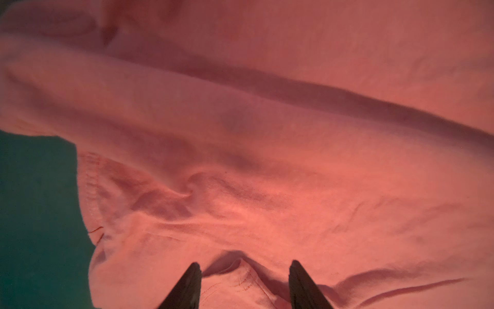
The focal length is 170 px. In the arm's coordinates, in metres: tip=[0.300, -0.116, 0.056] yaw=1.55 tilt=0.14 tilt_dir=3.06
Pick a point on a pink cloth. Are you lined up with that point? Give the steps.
Pink cloth: at (246, 168)
Spot straight below the gripper: (242, 215)
Offset right in the image ≈ 0.003 m
Offset up in the image ≈ 0.036 m
Image right, in the arm's axes = (cos(yaw), sin(yaw)) = (cos(1.55), sin(1.55)) = (0.021, 1.000)
Image up, in the arm's axes = (-sin(yaw), cos(yaw)) = (-1.000, 0.021)
Move = offset right × image right + offset up × image up = 0.003 × (0.021, 1.000) + 0.036 × (-1.000, 0.021) = (-0.036, 0.004) m
Goal = tip + move = (0.300, -0.116) + (-0.036, 0.004) = (0.264, -0.112) m
Distance to move = √((-0.036)² + 0.004²) = 0.036 m
Lined up (within 0.02 m)? 0.036 ≥ 0.02, so no
